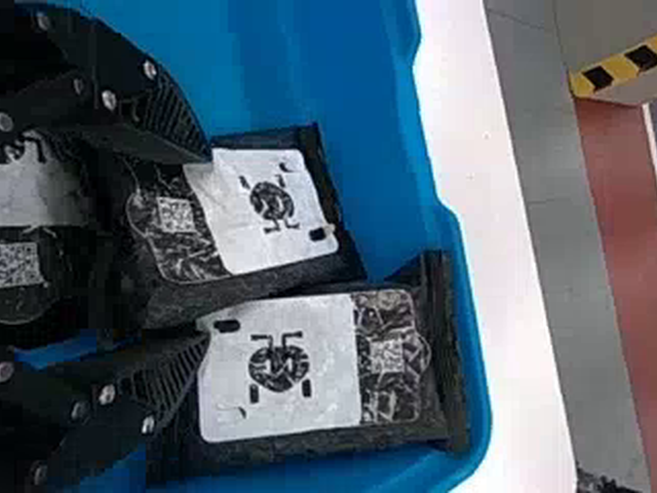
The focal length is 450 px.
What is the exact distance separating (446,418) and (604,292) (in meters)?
2.07

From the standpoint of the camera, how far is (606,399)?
178.3 centimetres

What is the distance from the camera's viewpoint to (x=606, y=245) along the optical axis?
1965mm

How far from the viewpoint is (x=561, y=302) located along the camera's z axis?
1.69 meters

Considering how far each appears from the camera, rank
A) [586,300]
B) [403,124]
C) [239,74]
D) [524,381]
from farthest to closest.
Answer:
[586,300] → [524,381] → [239,74] → [403,124]

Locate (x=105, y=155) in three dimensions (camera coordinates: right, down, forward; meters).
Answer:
(-0.078, -0.032, 0.161)

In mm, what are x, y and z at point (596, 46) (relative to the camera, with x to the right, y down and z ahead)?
(1180, -884, 1871)

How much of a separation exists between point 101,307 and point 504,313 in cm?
27.9

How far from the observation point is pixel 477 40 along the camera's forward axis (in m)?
0.37

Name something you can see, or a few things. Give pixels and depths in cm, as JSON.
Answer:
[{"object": "black packets", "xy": [327, 370], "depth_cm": 18.2}]

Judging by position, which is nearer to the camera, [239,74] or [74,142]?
[74,142]

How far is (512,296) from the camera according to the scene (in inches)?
13.60

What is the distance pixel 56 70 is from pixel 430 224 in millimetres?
153

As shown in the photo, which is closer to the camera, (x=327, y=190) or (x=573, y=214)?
(x=327, y=190)

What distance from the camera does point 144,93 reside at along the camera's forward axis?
0.469ft

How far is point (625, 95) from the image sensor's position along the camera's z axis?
2.10 m

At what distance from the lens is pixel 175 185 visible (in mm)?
169

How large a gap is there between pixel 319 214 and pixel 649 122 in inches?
119.14
